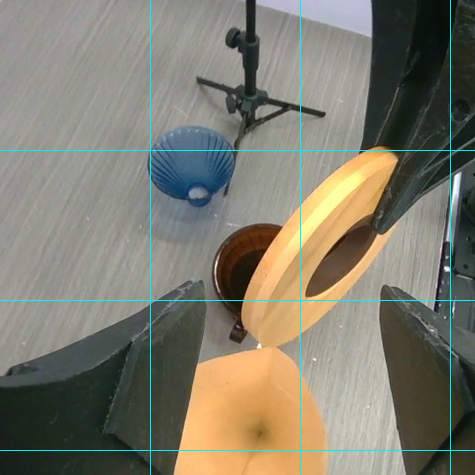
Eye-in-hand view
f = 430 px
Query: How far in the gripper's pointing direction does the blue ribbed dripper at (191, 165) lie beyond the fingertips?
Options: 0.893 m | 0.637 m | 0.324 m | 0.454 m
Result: 0.324 m
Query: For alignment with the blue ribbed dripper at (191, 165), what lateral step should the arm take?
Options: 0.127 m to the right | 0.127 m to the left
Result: 0.127 m to the left
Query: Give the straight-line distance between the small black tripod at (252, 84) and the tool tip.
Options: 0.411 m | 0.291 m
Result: 0.411 m
